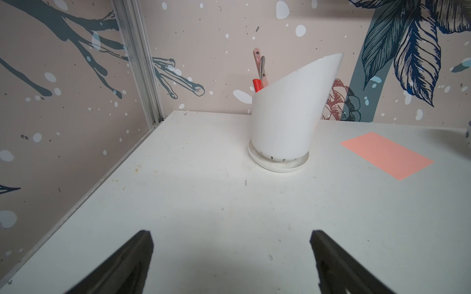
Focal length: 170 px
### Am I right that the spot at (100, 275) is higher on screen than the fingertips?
No.

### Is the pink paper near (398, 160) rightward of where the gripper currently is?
Yes.

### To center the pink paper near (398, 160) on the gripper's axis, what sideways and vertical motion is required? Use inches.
right: 12.8, then down: 3.4

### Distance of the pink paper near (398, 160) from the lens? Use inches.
12.7

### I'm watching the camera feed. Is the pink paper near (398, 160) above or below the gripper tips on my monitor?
Above.

